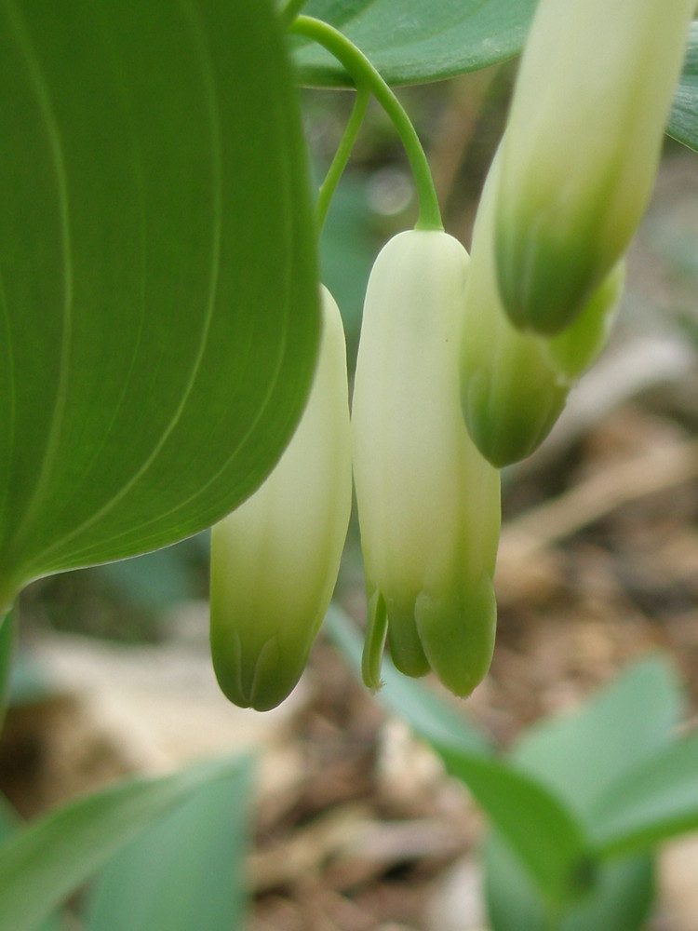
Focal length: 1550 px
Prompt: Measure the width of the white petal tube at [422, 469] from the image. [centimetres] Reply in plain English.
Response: The white petal tube at [422, 469] has a width of 0.6cm.

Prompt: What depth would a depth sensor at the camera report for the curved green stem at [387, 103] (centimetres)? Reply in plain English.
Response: Looking through the camera, the curved green stem at [387, 103] is about 7.3cm away.

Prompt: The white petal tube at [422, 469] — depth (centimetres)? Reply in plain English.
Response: From the viewpoint of this photo, the white petal tube at [422, 469] is 7.3cm away.

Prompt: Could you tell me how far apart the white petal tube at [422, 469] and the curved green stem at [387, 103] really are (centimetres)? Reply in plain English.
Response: The curved green stem at [387, 103] lies at a distance from the white petal tube at [422, 469] of about 1.7cm.

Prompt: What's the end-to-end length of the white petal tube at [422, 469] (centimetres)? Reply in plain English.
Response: The longest visible dimension of the white petal tube at [422, 469] is 2.2cm.

